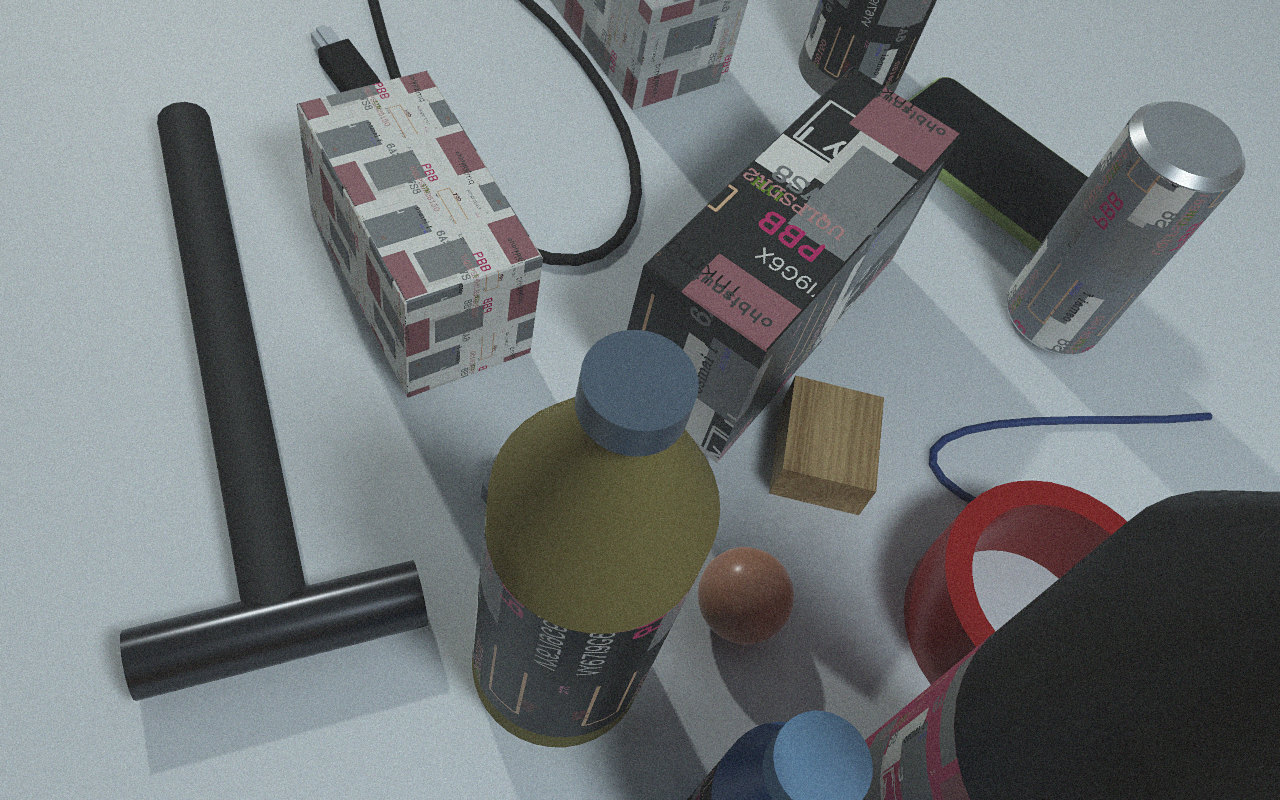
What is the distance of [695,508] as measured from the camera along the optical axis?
32.2 centimetres

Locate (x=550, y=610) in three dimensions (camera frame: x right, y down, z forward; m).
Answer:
(-0.026, 0.061, 0.332)

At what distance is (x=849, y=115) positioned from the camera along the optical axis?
20.71 inches

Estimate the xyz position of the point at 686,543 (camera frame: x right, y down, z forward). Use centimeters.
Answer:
(1.3, 4.1, 32.3)

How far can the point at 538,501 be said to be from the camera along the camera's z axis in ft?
1.028

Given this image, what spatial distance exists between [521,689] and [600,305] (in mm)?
223

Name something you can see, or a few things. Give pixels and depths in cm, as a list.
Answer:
- plug (342, 60): 60.7 cm
- box (789, 249): 47.7 cm

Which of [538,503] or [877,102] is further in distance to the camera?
[877,102]

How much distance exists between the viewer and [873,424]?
52.3 centimetres

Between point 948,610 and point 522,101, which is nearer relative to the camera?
point 948,610

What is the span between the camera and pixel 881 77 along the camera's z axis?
651 millimetres

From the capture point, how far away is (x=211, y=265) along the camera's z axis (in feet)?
1.673

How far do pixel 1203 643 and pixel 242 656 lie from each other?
33.2 cm

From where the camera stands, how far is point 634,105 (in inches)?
25.00

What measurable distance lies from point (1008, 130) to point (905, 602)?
0.313 meters

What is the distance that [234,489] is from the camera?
1.503ft

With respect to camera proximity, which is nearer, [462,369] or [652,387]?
[652,387]

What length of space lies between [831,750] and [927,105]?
0.446m
